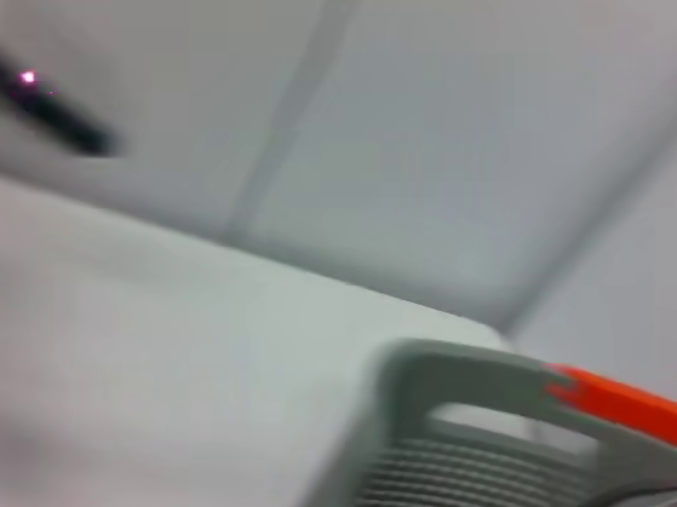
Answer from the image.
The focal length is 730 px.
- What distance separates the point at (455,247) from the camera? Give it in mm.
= 697
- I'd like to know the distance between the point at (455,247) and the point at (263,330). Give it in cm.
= 20.8
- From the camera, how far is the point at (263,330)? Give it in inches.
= 23.9
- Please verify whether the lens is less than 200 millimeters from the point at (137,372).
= no
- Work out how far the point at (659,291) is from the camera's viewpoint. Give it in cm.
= 62.7
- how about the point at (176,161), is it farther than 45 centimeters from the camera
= yes
